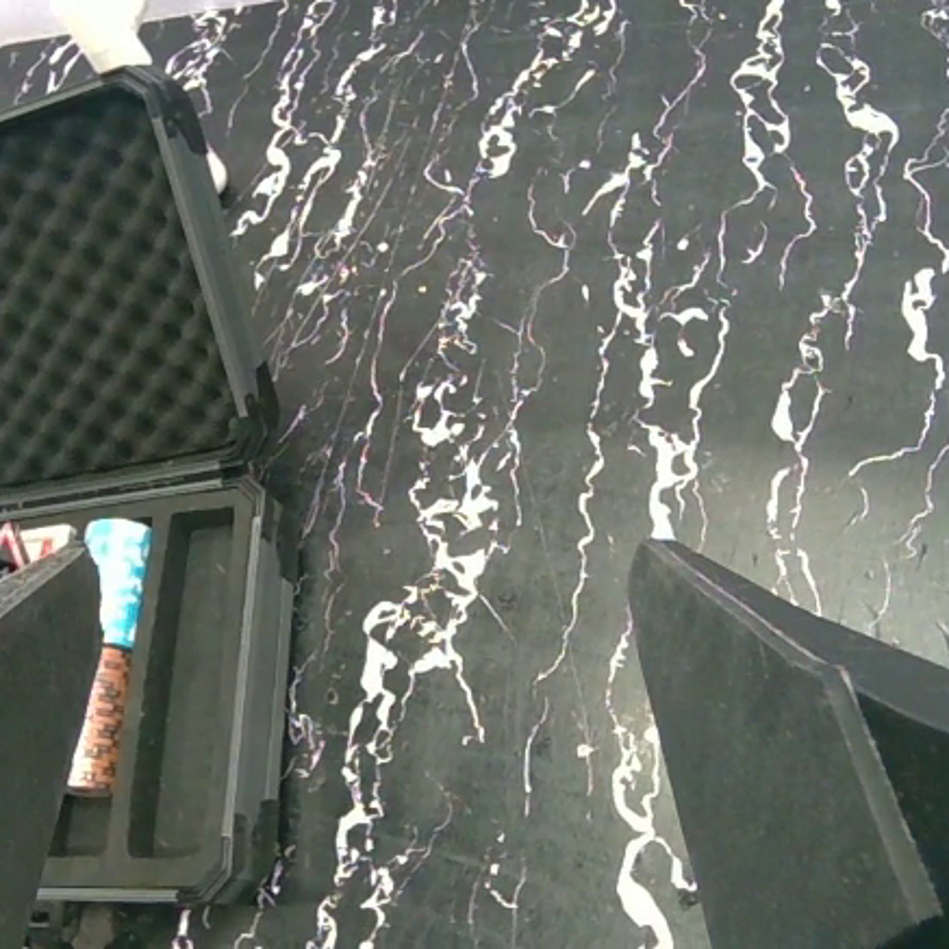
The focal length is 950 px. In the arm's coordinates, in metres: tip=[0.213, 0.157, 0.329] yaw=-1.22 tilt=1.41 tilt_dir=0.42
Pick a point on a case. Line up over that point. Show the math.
Case: pixel (174, 279)
Spot straight below the gripper: (658, 818)
Error right in the image ≈ -0.196 m
Error up in the image ≈ 0.270 m
Image right, in the arm's axes = (cos(yaw), sin(yaw)) = (cos(-1.22), sin(-1.22)) = (0.344, -0.939)
Image up, in the arm's axes = (-sin(yaw), cos(yaw)) = (0.939, 0.344)
Move = error right × image right + error up × image up = -0.196 × (0.344, -0.939) + 0.270 × (0.939, 0.344) = (0.186, 0.277) m
Target = tip + move = (0.213, 0.157) + (0.186, 0.277) = (0.399, 0.434) m
Length of the move = √(0.186² + 0.277²) = 0.334 m
Already lined up (within 0.02 m)? 0.334 ≥ 0.02, so no
